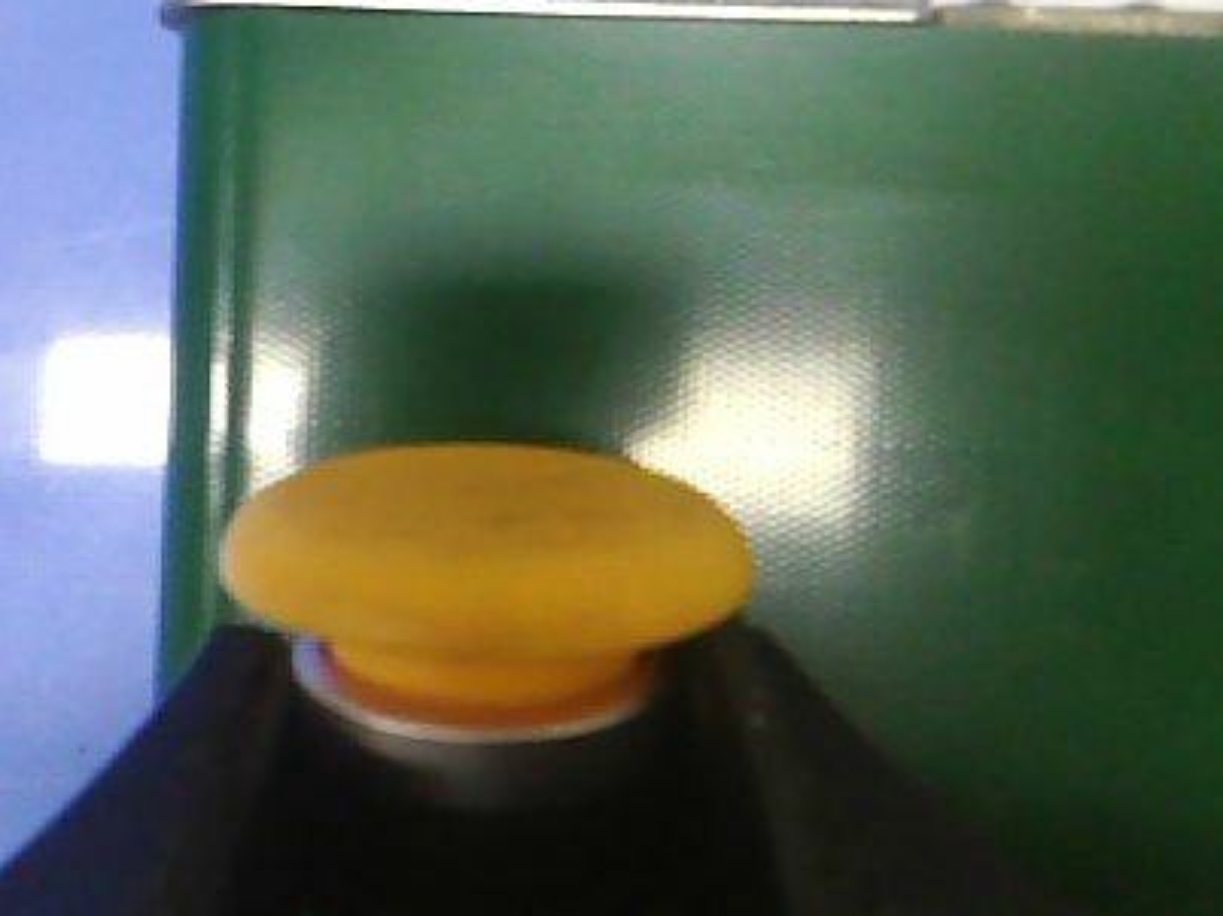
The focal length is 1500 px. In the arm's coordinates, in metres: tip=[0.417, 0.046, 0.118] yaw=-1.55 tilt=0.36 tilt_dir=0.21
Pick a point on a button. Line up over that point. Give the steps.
Button: pixel (485, 558)
Spot straight below the gripper: (480, 822)
Offset right in the image ≈ -0.001 m
Offset up in the image ≈ 0.021 m
Image right, in the arm's axes = (cos(yaw), sin(yaw)) = (cos(-1.55), sin(-1.55)) = (0.021, -1.000)
Image up, in the arm's axes = (-sin(yaw), cos(yaw)) = (1.000, 0.021)
Move = offset right * image right + offset up * image up = -0.001 * (0.021, -1.000) + 0.021 * (1.000, 0.021) = (0.021, 0.001) m
Target = tip + move = (0.417, 0.046) + (0.021, 0.001) = (0.438, 0.047) m
Distance to move = sqrt(0.021^2 + 0.001^2) = 0.021 m
Already lined up (within 0.02 m)? 0.021 >= 0.02, so no
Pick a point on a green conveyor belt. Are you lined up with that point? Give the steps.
Green conveyor belt: pixel (972, 491)
Spot straight below the gripper: (480, 822)
Offset right in the image ≈ 0.046 m
Offset up in the image ≈ 0.025 m
Image right, in the arm's axes = (cos(yaw), sin(yaw)) = (cos(-1.55), sin(-1.55)) = (0.021, -1.000)
Image up, in the arm's axes = (-sin(yaw), cos(yaw)) = (1.000, 0.021)
Move = offset right * image right + offset up * image up = 0.046 * (0.021, -1.000) + 0.025 * (1.000, 0.021) = (0.026, -0.045) m
Target = tip + move = (0.417, 0.046) + (0.026, -0.045) = (0.443, 0.001) m
Distance to move = sqrt(0.026^2 + (-0.045)^2) = 0.052 m
Lined up (within 0.02 m)? 0.052 >= 0.02, so no
